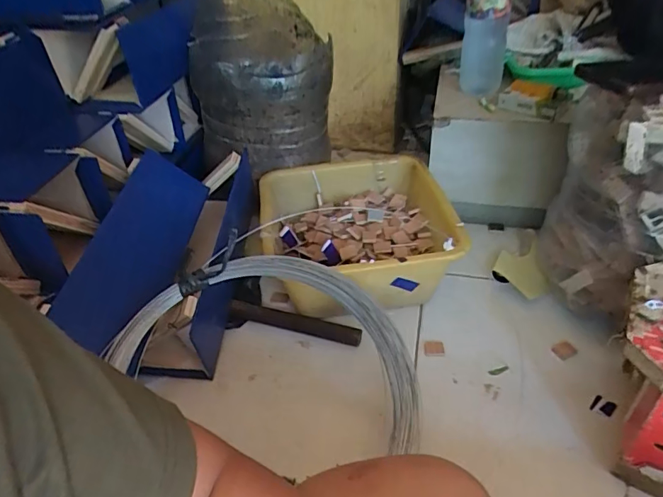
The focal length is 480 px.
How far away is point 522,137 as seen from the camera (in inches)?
30.85

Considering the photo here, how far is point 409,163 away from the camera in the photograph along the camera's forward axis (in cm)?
78.1

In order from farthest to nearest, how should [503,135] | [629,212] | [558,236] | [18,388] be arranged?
[503,135], [558,236], [629,212], [18,388]

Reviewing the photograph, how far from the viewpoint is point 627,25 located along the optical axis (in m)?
0.753

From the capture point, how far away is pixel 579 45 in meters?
0.833

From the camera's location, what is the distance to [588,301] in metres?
0.614

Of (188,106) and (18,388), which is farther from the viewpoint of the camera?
(188,106)

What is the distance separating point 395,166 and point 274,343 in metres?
0.351

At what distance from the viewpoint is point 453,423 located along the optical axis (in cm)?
55.9

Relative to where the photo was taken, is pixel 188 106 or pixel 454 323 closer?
pixel 454 323

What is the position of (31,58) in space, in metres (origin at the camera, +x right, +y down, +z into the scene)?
(-0.436, -0.276, 0.675)

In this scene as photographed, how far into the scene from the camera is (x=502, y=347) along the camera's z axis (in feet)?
2.092

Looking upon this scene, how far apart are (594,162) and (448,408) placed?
0.334 meters

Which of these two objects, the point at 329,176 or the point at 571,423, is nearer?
the point at 571,423

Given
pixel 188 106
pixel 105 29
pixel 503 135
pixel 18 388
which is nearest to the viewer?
pixel 18 388

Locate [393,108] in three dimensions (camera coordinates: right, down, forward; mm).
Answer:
(132, -300, 1026)

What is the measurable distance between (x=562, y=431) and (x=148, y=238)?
0.569 metres

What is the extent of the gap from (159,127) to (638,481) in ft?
2.713

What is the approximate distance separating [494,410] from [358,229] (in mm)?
308

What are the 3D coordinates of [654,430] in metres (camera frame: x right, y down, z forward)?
(0.285, 0.161, 0.431)

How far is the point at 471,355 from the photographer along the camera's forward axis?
635 millimetres

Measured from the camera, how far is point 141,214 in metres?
0.664

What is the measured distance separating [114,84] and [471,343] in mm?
654
